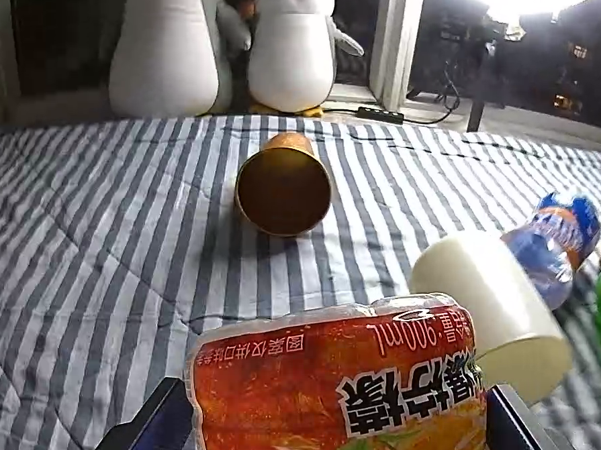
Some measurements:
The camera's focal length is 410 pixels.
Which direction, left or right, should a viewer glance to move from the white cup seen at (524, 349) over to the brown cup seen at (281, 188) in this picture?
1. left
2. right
1
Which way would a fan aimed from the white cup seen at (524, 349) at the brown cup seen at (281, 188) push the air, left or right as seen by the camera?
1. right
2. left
2
